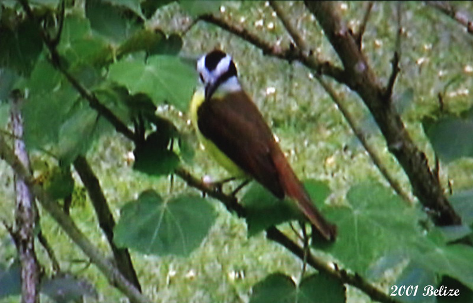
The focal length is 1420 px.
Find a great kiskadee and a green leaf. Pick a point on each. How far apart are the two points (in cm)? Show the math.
Great kiskadee: pixel (245, 137), depth ~ 137.5 cm
Green leaf: pixel (371, 226), depth ~ 110.2 cm
Gap in the image plane ~ 12.0 cm
Depth gap = 137.5 - 110.2 = 27.3 cm
Distance = sqrt(gap in the image plane**2 + depth gap**2) = sqrt(12.0**2 + 27.3**2) = 29.8 cm
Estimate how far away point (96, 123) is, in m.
1.148
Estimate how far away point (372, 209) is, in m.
1.125
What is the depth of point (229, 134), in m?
1.397
